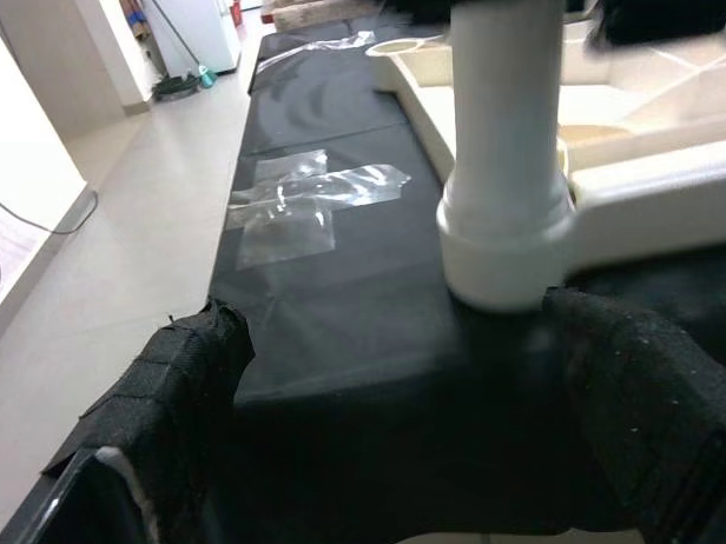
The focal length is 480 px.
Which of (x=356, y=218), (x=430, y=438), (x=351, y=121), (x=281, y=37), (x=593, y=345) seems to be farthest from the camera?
(x=281, y=37)

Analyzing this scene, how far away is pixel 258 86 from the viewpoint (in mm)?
593

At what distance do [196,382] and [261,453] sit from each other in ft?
0.436

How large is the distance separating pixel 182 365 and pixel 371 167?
0.299 meters

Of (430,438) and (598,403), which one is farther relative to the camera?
(430,438)

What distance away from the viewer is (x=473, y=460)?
0.205 meters

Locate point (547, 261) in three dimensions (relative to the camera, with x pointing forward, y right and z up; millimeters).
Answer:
(196, 75, 4)

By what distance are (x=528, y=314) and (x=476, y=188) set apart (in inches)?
2.41

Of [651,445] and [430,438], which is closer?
[651,445]

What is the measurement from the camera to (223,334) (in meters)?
0.089

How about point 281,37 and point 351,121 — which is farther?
point 281,37

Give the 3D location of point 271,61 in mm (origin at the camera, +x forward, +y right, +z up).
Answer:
(682, -129, 297)

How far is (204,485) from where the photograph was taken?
0.256 ft

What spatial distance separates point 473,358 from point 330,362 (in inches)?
2.33

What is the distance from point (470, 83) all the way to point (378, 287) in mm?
110

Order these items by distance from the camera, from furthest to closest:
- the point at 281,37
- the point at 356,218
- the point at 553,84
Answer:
the point at 281,37, the point at 356,218, the point at 553,84

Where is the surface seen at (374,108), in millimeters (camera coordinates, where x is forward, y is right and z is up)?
(460, 11, 155)

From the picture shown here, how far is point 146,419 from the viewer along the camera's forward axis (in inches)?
2.54

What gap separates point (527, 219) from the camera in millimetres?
186

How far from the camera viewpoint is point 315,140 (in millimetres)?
423

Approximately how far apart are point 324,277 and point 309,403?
0.262ft

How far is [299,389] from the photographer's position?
0.642ft

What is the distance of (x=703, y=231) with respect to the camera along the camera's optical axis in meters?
0.215
